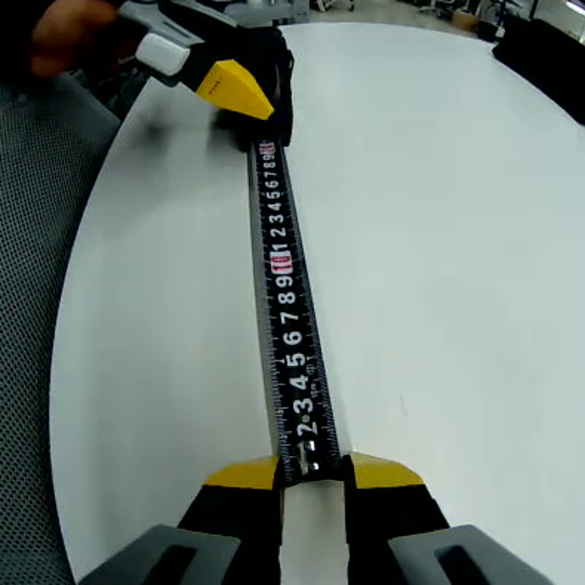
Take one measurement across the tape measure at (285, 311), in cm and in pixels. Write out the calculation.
Real size ≈ 2.5 cm
Edges: (259, 316), (313, 306)
Apparent size = √((313 − 259)² + (316 − 306)²) = 55 px
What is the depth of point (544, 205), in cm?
18.4
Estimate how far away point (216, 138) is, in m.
0.222
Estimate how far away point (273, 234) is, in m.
0.159
